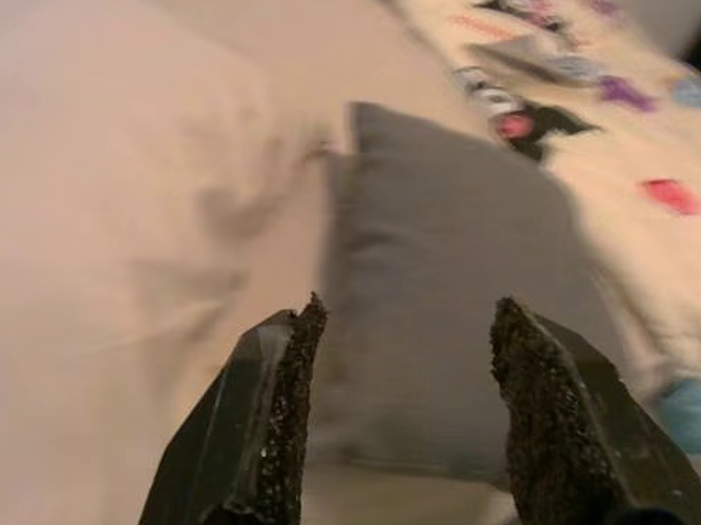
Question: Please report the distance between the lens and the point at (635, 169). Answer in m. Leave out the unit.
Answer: 0.783

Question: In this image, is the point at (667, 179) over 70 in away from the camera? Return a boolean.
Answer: false

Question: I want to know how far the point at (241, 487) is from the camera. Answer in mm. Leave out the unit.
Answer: 67

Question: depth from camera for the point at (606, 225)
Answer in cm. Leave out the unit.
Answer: 67.7

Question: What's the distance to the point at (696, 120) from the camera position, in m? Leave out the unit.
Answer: 0.953

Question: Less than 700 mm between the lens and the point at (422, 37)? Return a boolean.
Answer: false

